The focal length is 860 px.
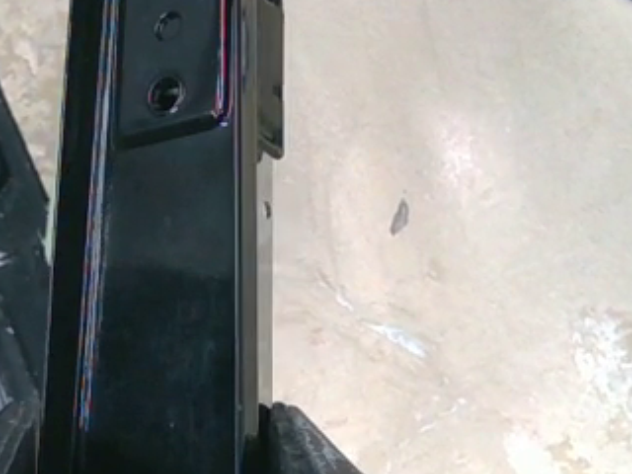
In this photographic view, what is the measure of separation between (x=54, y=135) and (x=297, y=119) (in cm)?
12.1

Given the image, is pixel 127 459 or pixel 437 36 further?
pixel 437 36

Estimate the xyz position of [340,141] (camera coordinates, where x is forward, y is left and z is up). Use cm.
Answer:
(38.0, -0.9, 4.0)

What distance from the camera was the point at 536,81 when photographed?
36.7 cm

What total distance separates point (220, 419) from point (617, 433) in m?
0.255

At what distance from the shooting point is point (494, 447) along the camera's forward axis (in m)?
0.348

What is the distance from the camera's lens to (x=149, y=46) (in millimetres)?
150

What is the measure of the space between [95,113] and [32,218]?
0.274 meters

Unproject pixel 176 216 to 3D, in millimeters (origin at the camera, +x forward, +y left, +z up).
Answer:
(139, 23, 3)

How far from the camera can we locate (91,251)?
0.141m

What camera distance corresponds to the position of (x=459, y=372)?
355mm

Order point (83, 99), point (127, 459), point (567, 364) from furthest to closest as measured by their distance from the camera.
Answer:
point (567, 364), point (83, 99), point (127, 459)

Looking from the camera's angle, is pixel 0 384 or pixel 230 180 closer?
pixel 230 180

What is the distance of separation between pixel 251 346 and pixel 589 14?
0.282 m

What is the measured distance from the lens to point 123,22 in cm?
15.3

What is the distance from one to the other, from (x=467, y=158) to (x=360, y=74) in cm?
5.9

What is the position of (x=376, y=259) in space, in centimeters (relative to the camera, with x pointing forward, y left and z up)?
(36.9, -2.3, -1.0)

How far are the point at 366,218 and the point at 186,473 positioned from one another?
259 mm

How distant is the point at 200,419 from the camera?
0.124 meters

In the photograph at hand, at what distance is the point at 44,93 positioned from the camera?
0.417 m

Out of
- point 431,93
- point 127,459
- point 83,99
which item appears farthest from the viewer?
point 431,93

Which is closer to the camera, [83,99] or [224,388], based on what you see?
[224,388]

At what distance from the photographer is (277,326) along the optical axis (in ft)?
1.226
